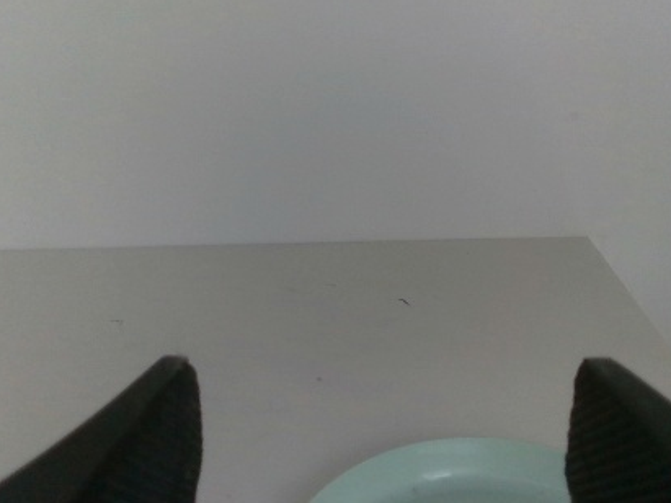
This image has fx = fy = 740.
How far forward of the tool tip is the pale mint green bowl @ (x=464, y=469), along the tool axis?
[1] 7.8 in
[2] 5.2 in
[1]
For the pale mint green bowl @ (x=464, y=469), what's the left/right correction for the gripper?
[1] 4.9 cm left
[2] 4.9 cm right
[2]
